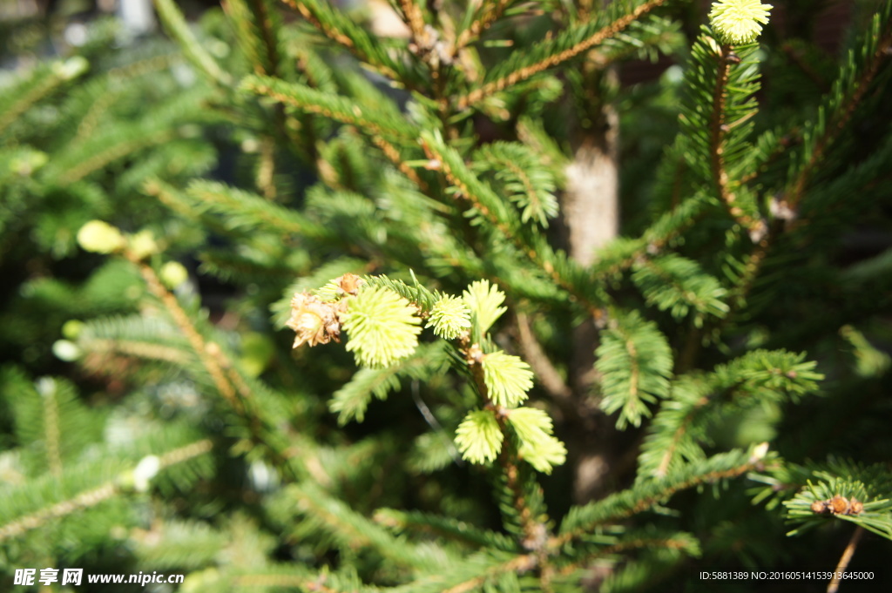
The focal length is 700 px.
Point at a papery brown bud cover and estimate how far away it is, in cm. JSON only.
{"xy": [313, 320], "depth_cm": 20.8}
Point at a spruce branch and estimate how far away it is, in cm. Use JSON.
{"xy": [656, 492], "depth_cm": 29.7}
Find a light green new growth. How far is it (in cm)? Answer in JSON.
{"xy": [381, 327], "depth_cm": 20.6}
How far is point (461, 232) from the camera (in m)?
0.336
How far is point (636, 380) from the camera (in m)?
0.308
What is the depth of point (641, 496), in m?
0.300
